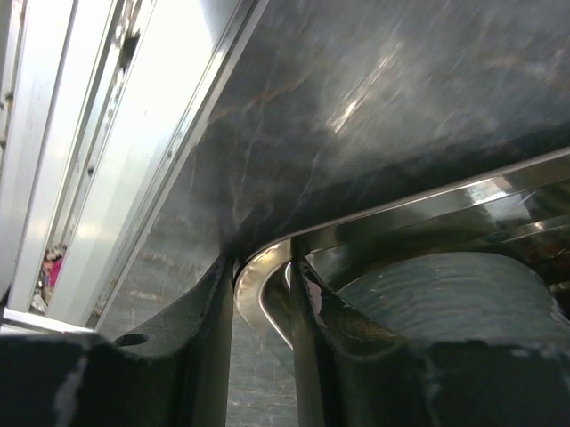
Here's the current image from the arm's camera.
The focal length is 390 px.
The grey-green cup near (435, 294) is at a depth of 0.140 metres.
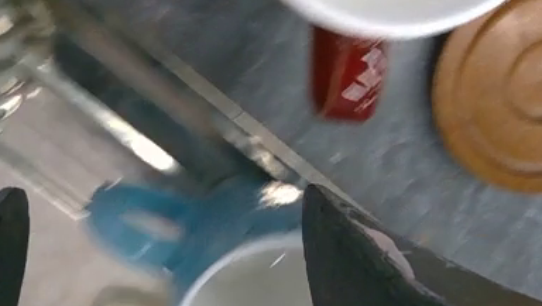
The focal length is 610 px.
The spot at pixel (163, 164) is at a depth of 0.292 metres.
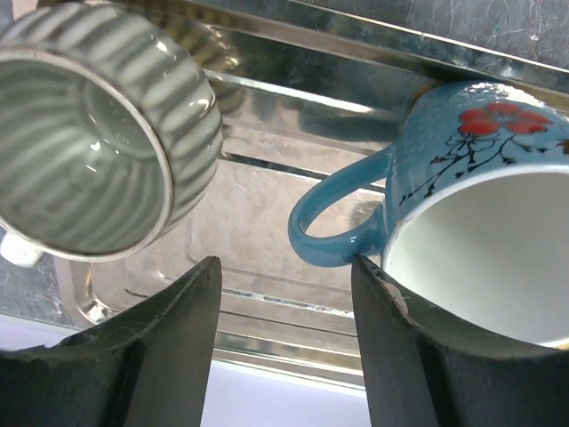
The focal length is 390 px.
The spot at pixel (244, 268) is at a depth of 0.268 metres.
